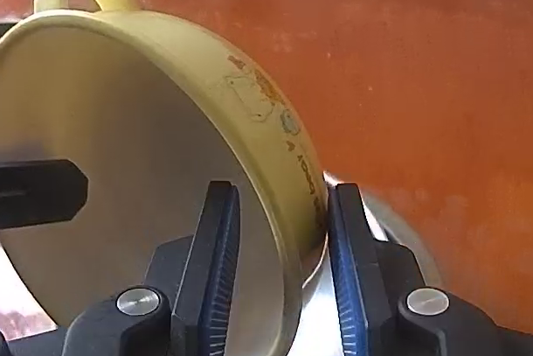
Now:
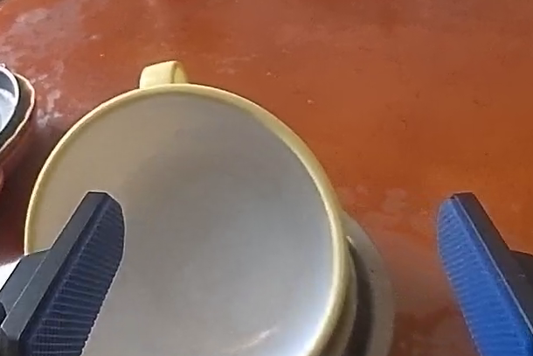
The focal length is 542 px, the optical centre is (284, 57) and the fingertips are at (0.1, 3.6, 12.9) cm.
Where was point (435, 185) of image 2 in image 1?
[498, 196]
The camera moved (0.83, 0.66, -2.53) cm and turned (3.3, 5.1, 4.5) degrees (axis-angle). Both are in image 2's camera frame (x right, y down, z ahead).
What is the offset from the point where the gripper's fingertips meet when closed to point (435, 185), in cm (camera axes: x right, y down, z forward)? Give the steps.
Match in image 1: (498, 196)
Lens distortion: too large to triangulate
Estimated depth ≈ 28.1 cm
Right of the camera ≈ 8.2 cm
Down from the camera ≈ 7.0 cm
Offset = (right, down, depth) - fingertips = (8.2, 7.0, 28.1) - (0.1, 3.6, 12.9) = (8.1, 3.4, 15.2) cm
Between the fingers? no
